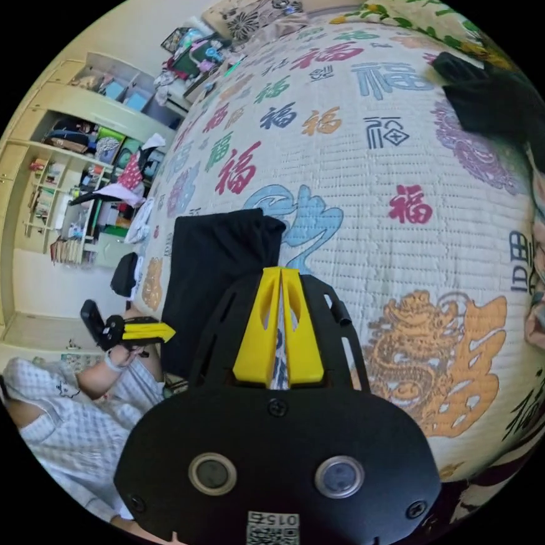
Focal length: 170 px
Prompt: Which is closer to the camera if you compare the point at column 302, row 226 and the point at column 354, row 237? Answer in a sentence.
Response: Between the point at column 302, row 226 and the point at column 354, row 237, the one closer to the camera is the point at column 354, row 237.

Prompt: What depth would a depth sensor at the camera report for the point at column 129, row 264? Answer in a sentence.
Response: The point at column 129, row 264 sits 55.7 cm from the camera.

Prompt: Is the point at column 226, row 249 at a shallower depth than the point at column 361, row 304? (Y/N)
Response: N

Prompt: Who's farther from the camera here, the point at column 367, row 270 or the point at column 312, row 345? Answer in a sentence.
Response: Of the point at column 367, row 270 and the point at column 312, row 345, the camera is farther from the point at column 367, row 270.

